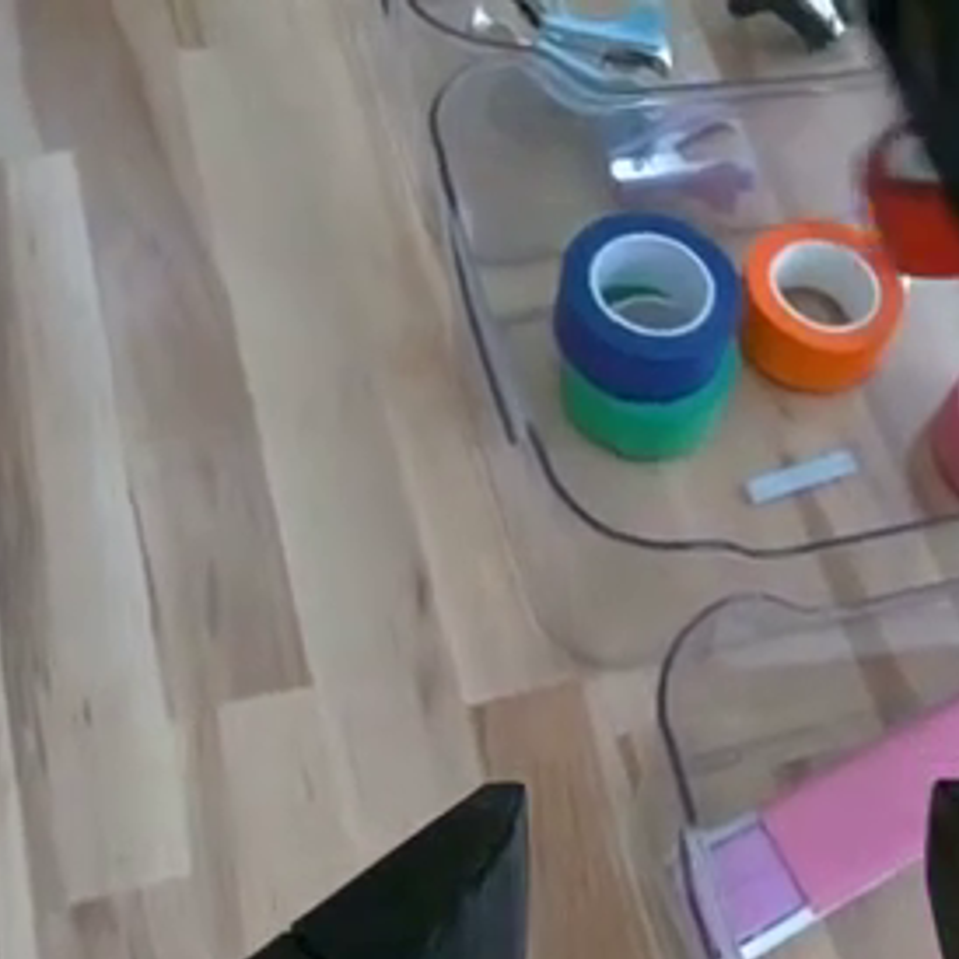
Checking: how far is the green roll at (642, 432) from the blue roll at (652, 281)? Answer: 51 millimeters
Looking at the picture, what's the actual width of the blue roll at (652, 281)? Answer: 59 millimeters
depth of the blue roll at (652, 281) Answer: 392 millimeters
